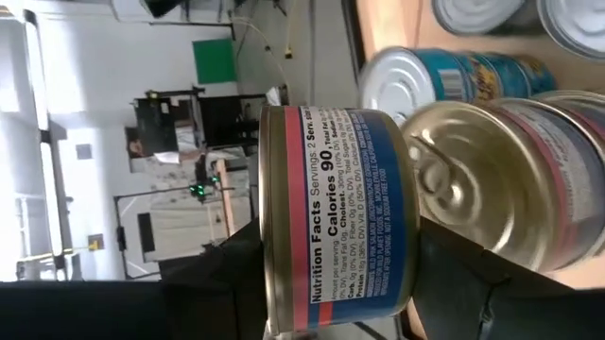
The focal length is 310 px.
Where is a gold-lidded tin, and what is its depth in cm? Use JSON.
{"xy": [513, 182], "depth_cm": 10.8}
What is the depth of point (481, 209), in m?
0.116
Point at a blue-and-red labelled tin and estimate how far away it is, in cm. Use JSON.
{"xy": [338, 203], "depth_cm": 7.9}
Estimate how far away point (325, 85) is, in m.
2.670
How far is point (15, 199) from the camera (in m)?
3.488
